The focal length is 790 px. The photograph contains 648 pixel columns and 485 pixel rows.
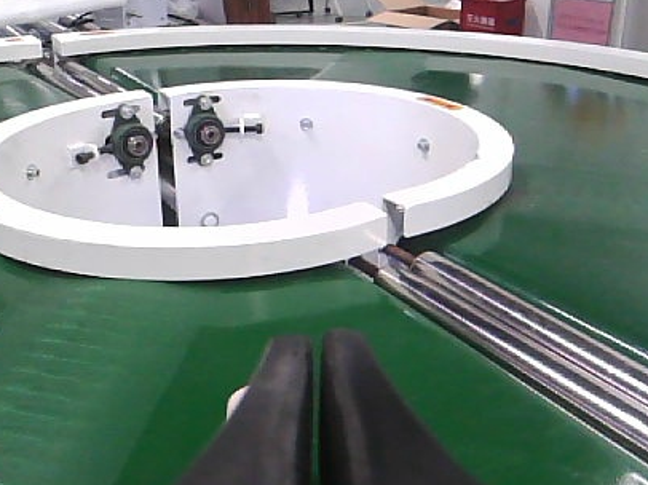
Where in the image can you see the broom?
[240,401]

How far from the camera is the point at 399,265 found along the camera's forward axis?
705 millimetres

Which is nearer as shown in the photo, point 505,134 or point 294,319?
point 294,319

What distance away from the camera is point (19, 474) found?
45.7 cm

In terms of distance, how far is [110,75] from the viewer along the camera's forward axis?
1412mm

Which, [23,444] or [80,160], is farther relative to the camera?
[80,160]

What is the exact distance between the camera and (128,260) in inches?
25.86

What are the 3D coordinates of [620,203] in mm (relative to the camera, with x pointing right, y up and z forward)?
(316, 42, 851)

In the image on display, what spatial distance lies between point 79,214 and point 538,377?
2.252 feet

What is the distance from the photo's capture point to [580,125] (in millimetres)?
1128

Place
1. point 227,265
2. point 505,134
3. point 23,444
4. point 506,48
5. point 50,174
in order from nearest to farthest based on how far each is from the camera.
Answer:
point 23,444 → point 227,265 → point 505,134 → point 50,174 → point 506,48

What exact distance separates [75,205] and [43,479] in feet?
2.05

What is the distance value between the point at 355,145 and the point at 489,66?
19.10 inches

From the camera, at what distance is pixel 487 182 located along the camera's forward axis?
0.80 meters

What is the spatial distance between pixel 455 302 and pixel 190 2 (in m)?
1.83

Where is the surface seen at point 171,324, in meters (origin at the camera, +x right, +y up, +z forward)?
(-0.116, -0.063, 0.606)

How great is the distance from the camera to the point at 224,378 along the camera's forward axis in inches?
21.40

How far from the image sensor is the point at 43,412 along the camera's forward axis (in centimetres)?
50.9
